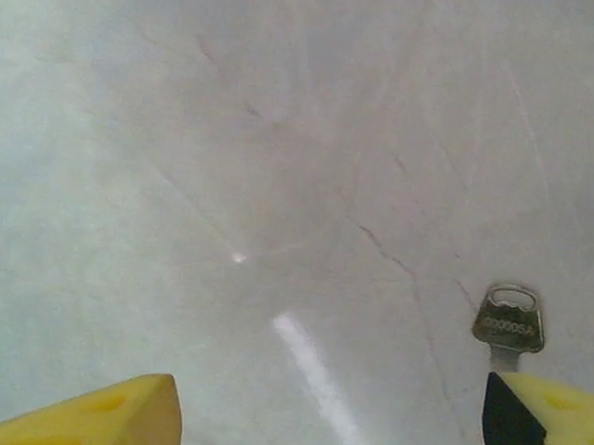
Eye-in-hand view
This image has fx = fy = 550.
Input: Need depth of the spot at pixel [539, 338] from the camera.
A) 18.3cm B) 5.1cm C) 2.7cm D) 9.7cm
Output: A
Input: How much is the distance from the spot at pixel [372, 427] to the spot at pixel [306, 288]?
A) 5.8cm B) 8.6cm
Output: A
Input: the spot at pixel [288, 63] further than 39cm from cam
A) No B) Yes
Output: A
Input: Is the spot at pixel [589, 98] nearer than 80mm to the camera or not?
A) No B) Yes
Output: A
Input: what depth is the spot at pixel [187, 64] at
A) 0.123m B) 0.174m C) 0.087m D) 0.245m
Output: D
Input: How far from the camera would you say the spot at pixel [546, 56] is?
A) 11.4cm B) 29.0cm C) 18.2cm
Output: C
